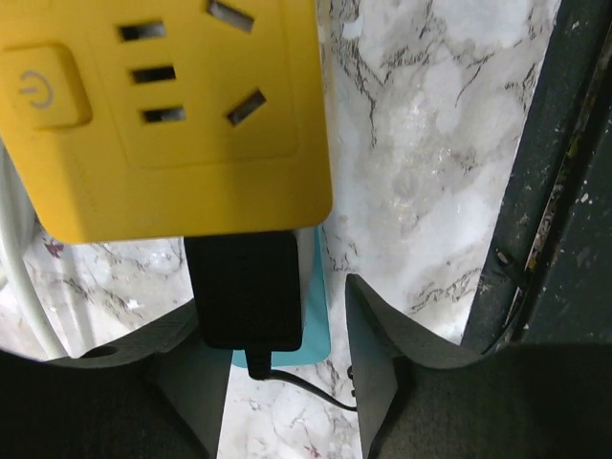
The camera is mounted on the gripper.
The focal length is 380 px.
Between point x=293, y=278 and point x=481, y=203, what's closest to the camera? Answer in JSON.

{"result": "point x=293, y=278"}

From where this photo was taken, how far away is point x=464, y=65 (inches)? Answer in JSON.

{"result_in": 5.6}

What's the z-distance of point x=421, y=143 from the camera (inches)? Answer in JSON.

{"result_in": 6.1}

Tell me the distance from the viewpoint to point x=436, y=212. [inches] Answer in JSON.

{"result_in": 6.6}

Point x=454, y=83 or point x=187, y=308: which one is farther away from the camera? Answer in JSON.

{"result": "point x=454, y=83"}

